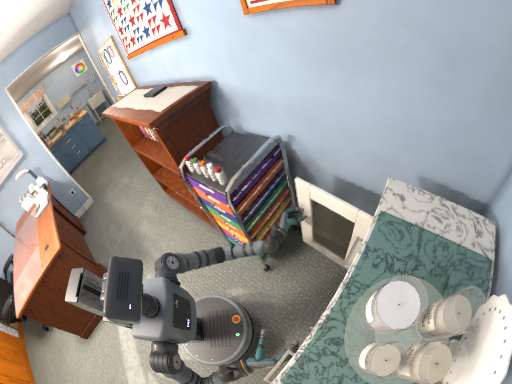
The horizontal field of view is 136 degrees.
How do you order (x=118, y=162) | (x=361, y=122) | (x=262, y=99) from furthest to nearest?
1. (x=118, y=162)
2. (x=262, y=99)
3. (x=361, y=122)

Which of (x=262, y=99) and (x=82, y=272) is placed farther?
(x=262, y=99)

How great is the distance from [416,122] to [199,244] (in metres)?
1.654

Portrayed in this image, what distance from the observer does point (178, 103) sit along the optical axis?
35.52 inches

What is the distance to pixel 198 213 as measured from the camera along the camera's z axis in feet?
5.944

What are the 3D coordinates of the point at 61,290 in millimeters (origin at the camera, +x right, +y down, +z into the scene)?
(-1472, 746, 1042)

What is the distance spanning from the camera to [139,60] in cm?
126.6

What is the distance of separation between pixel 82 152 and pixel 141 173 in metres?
2.519

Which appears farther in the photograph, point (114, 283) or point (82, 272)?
point (82, 272)

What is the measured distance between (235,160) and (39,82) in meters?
7.471

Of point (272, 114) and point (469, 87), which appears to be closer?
point (469, 87)

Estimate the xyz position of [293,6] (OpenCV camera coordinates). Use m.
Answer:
(0.115, -0.569, 0.485)

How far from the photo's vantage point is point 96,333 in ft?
4.197

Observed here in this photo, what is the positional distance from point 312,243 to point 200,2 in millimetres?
1372

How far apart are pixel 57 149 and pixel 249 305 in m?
4.761

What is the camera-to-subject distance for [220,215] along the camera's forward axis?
1150 millimetres

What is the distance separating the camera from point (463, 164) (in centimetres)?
48.7

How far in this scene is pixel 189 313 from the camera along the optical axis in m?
0.700

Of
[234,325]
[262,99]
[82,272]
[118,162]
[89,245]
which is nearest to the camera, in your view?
[82,272]

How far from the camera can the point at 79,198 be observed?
2369 mm

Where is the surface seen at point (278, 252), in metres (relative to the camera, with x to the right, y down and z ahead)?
(0.160, 0.431, 1.497)

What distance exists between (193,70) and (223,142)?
1.488 feet

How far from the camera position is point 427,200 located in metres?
0.507
